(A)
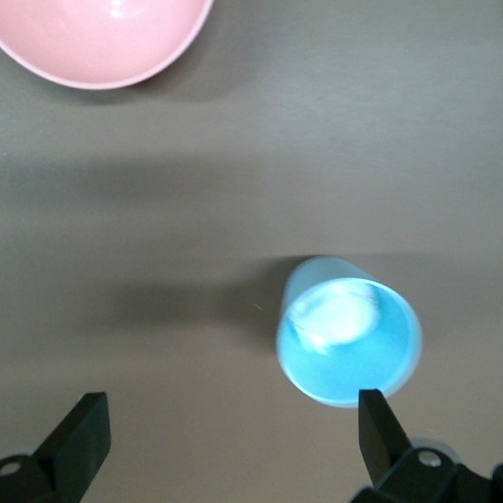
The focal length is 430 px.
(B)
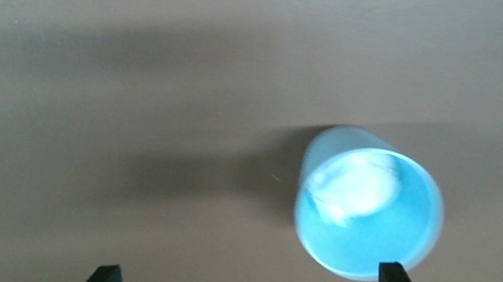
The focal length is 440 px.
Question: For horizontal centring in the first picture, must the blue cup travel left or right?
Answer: left

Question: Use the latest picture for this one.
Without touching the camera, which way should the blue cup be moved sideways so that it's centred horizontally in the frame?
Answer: left

